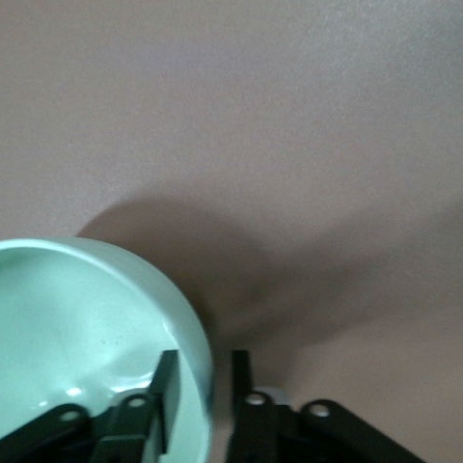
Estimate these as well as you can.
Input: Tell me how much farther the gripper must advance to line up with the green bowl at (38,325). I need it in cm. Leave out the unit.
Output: 2.9
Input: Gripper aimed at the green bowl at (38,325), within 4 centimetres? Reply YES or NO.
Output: NO
